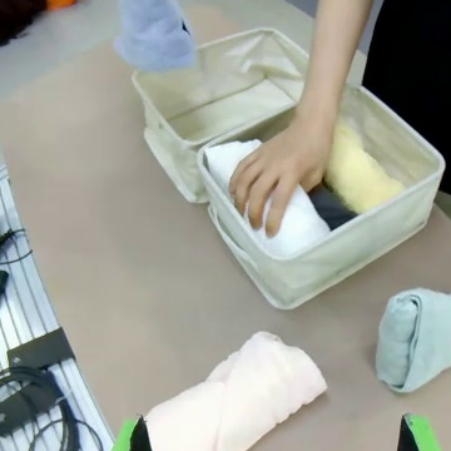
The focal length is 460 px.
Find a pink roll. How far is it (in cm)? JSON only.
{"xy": [236, 410], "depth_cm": 50.0}
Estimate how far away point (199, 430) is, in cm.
49.1
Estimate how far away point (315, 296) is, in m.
0.639
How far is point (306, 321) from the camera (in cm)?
62.4
